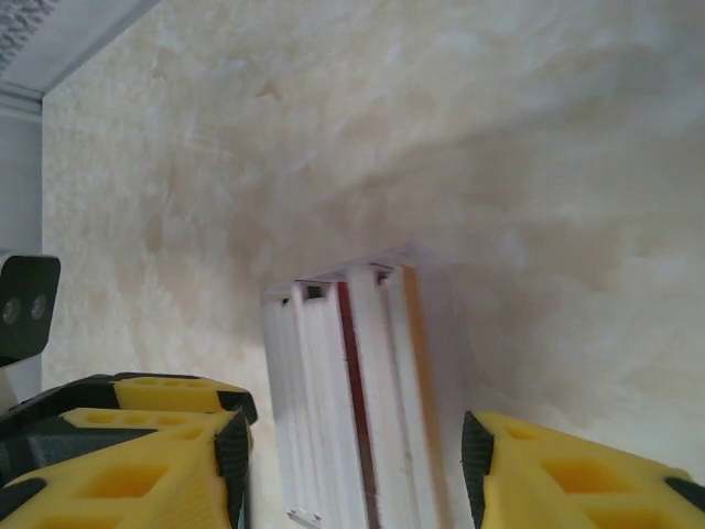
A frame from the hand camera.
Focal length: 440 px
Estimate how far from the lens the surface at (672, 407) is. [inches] 5.4 in
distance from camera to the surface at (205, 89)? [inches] 12.5 in
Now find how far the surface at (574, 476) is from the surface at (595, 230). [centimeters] 10.5 cm
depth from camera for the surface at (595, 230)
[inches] 6.0 in
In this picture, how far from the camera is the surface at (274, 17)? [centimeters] 26.5 cm
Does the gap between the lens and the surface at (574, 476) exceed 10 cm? No
